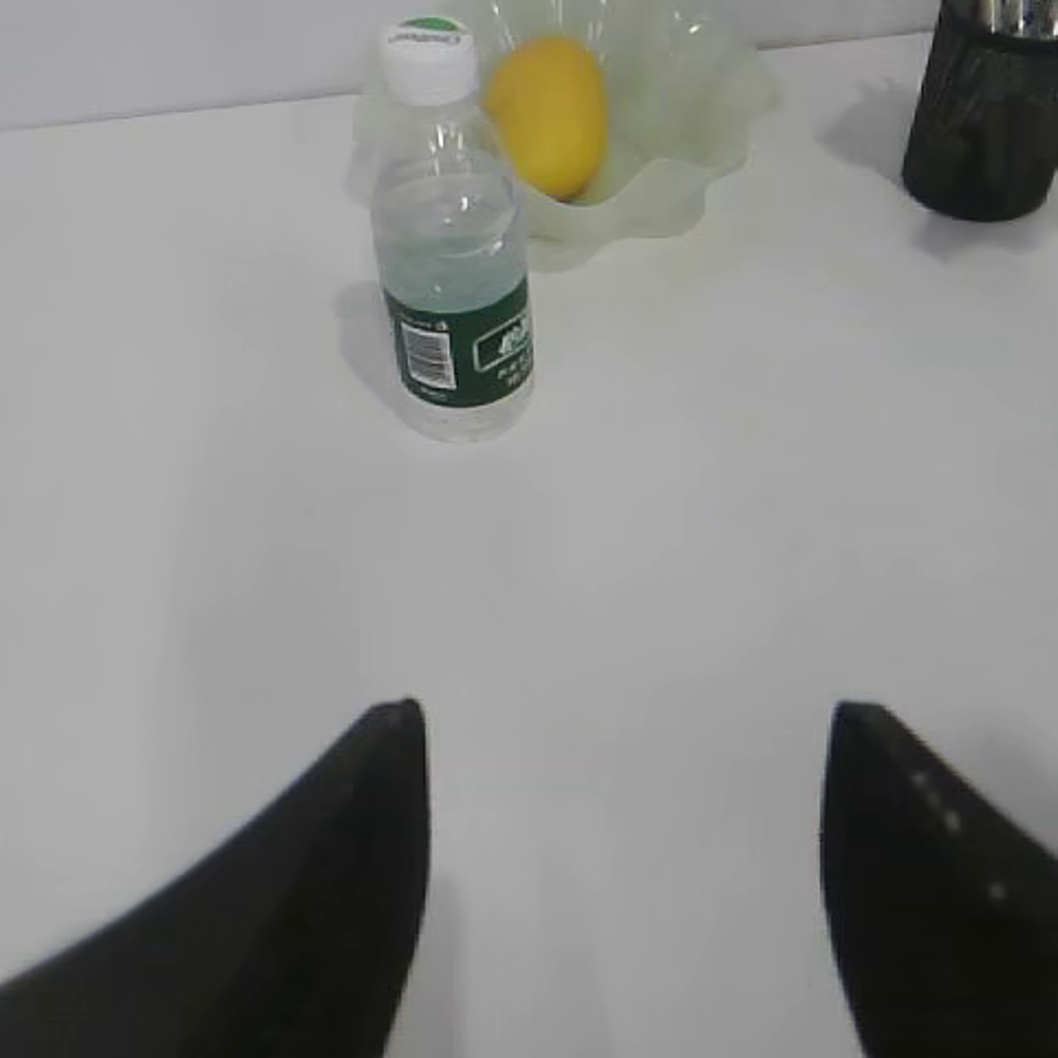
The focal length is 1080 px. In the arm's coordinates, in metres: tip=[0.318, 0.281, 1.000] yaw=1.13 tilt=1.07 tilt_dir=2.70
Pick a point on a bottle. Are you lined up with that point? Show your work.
Bottle: at (446, 203)
Going straight down, the gripper lands: below the picture
Error right in the picture ≈ -0.062 m
Error up in the picture ≈ 0.283 m
Picture right, in the arm's axes = (cos(yaw), sin(yaw)) = (cos(1.13), sin(1.13)) = (0.427, 0.904)
Picture up, in the arm's axes = (-sin(yaw), cos(yaw)) = (-0.904, 0.427)
Move = error right × picture right + error up × picture up = -0.062 × (0.427, 0.904) + 0.283 × (-0.904, 0.427) = (-0.282, 0.065) m
Target = tip + move = (0.318, 0.281) + (-0.282, 0.065) = (0.036, 0.346) m
Distance to move = √((-0.282)² + 0.065²) = 0.289 m
Lined up (within 0.02 m)? 0.289 ≥ 0.02, so no
